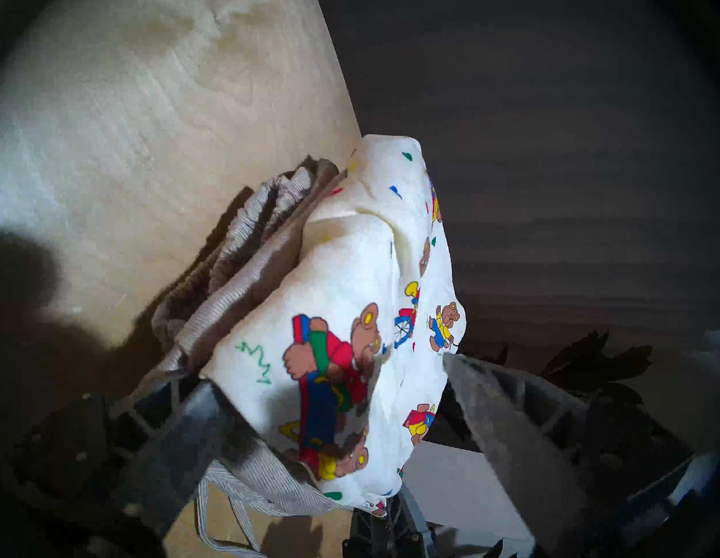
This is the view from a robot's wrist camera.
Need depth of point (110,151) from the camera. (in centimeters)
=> Roughly 10.5 cm.
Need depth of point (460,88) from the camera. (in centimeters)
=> Roughly 64.4 cm.
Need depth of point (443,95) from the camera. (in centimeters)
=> Roughly 67.2 cm.
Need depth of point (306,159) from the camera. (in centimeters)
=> Roughly 24.0 cm.
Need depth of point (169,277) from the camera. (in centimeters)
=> Roughly 13.8 cm.
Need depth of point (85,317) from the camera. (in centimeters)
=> Roughly 10.1 cm.
